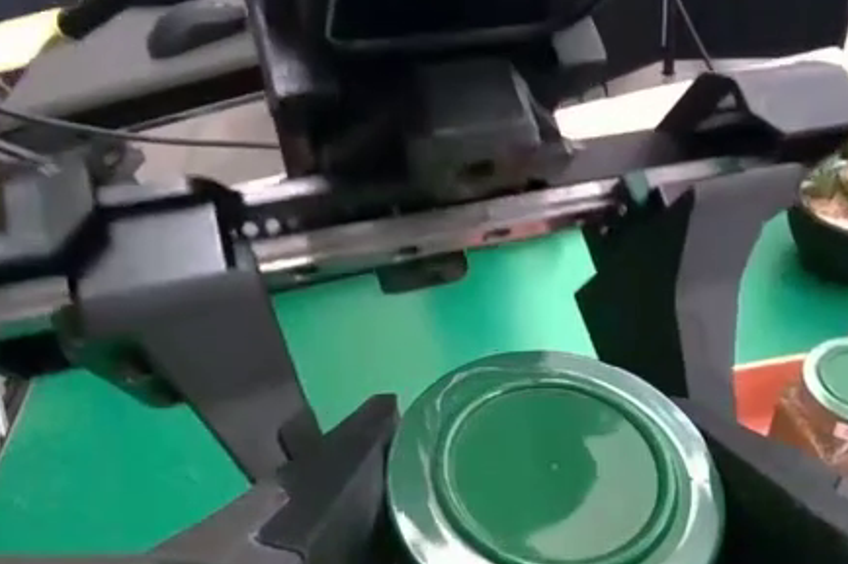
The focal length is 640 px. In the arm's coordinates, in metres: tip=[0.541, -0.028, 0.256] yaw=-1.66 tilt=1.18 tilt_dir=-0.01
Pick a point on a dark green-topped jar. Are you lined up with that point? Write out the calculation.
Dark green-topped jar: pixel (555, 498)
Where the gripper would land if lowered straight down: (537, 423)
Gap right in the image: about 0.002 m
Gap up in the image: about -0.025 m
Image right, in the arm's axes = (cos(yaw), sin(yaw)) = (cos(-1.66), sin(-1.66)) = (-0.089, -0.996)
Image up, in the arm's axes = (-sin(yaw), cos(yaw)) = (0.996, -0.089)
Move = gap right * image right + gap up * image up = 0.002 * (-0.089, -0.996) + (-0.025) * (0.996, -0.089) = (-0.025, 0.000) m
Target = tip + move = (0.541, -0.028) + (-0.025, 0.000) = (0.516, -0.028) m
Distance to move = sqrt((-0.025)^2 + 0.000^2) = 0.025 m
Lined up (within 0.02 m)? 0.025 >= 0.02, so no
